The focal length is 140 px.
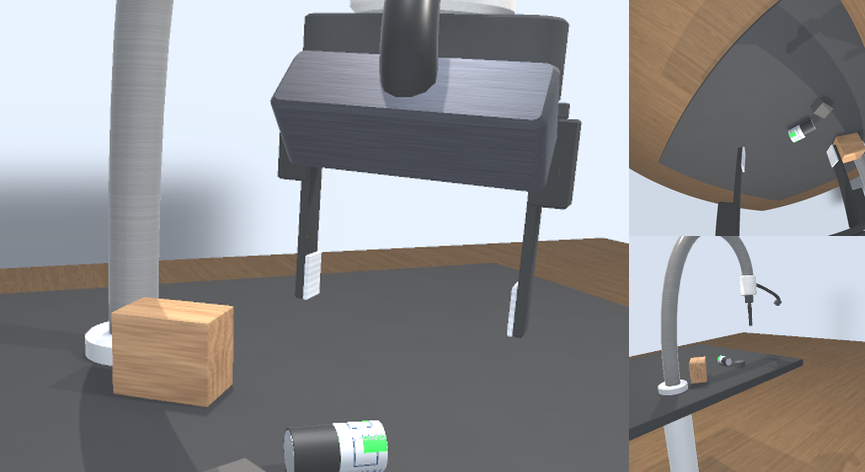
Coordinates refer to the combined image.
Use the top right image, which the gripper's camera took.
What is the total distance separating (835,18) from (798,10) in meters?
0.066

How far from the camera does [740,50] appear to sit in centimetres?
20.1

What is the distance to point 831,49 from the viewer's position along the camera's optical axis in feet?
0.606

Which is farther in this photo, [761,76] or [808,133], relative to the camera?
[808,133]

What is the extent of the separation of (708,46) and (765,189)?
1014 millimetres

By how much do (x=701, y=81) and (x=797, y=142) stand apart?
999mm

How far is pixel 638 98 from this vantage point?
1223mm

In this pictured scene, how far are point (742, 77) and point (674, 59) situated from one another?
1031 mm

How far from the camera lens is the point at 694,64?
1.000 meters

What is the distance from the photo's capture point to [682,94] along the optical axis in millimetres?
1193

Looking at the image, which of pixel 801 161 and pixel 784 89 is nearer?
pixel 784 89

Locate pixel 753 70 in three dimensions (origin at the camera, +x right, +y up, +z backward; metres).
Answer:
(0.011, 0.082, -0.225)

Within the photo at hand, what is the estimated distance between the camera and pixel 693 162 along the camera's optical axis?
449 millimetres

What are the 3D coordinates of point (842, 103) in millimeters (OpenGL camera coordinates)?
(218, 35, -260)

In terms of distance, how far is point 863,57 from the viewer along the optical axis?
179 mm

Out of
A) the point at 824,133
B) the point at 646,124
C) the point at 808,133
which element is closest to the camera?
the point at 808,133

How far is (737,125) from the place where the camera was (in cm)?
31.4
